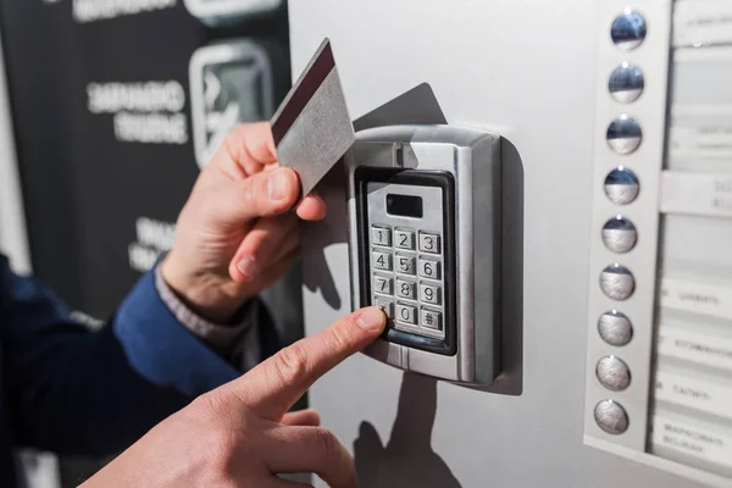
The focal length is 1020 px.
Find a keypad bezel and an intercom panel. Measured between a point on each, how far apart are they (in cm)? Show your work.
Keypad bezel: pixel (437, 258), depth ~ 51.6 cm
Intercom panel: pixel (428, 245), depth ~ 51.8 cm
Gap across the image ~ 0.7 cm
Depth gap = 51.8 - 51.6 = 0.2 cm
Distance = sqrt(gap across the image**2 + depth gap**2) = sqrt(0.7**2 + 0.2**2) = 0.7 cm
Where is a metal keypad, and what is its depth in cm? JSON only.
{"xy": [409, 277], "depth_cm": 53.1}
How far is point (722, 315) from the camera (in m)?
0.46
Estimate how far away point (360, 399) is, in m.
0.59
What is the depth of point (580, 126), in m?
0.47
